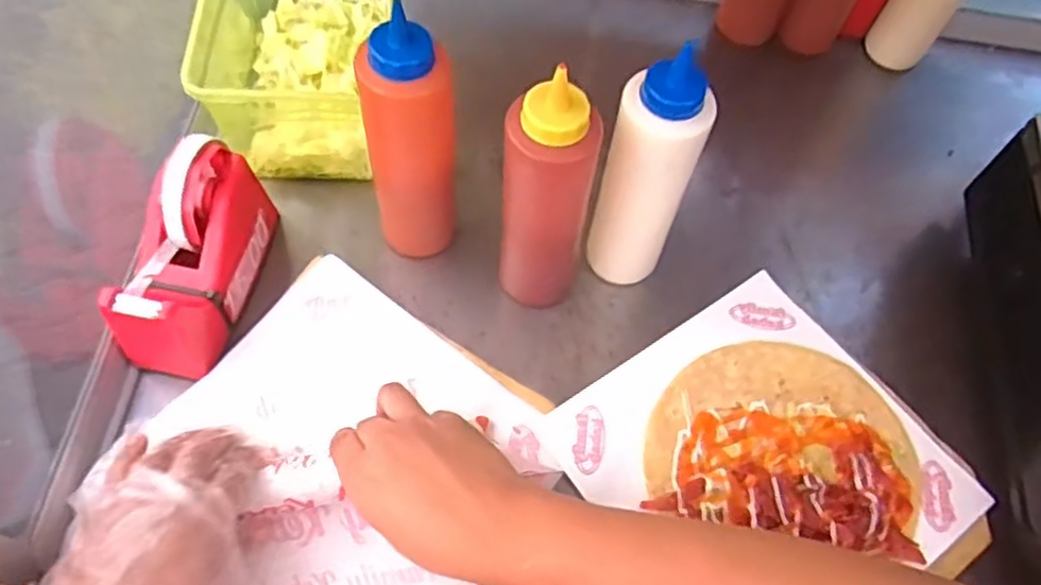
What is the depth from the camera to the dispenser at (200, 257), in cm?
51.7
